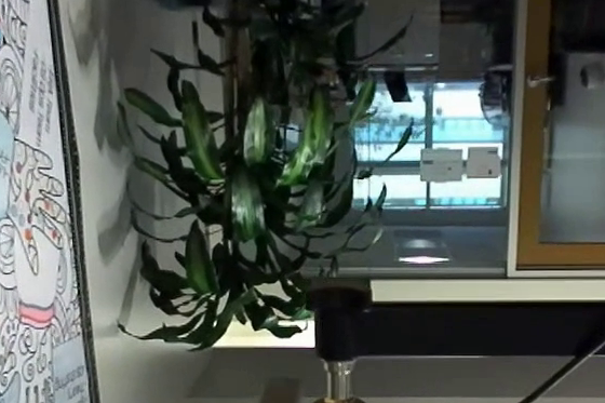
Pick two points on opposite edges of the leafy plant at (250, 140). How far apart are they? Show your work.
Actual size ≈ 103.8 cm
Edges: (237, 6), (270, 331)
Apparent size = √((270 − 237)² + (331 − 6)²) = 327 px
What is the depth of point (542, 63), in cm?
469.4
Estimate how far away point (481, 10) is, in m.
4.71
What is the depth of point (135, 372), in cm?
263.5
